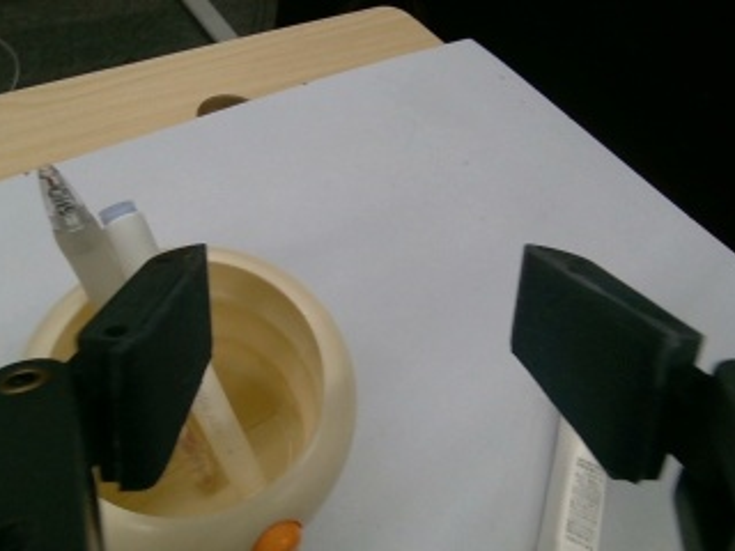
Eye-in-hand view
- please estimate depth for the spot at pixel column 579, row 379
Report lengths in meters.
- 0.088 meters
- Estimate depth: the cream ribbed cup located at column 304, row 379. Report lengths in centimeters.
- 18.0 centimeters
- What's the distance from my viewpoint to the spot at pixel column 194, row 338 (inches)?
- 3.5 inches
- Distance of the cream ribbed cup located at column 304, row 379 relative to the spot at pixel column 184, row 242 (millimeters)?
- 136 millimeters
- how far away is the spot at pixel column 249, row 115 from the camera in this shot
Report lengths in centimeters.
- 34.1 centimeters
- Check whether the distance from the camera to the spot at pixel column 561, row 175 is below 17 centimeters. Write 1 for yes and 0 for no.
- 0
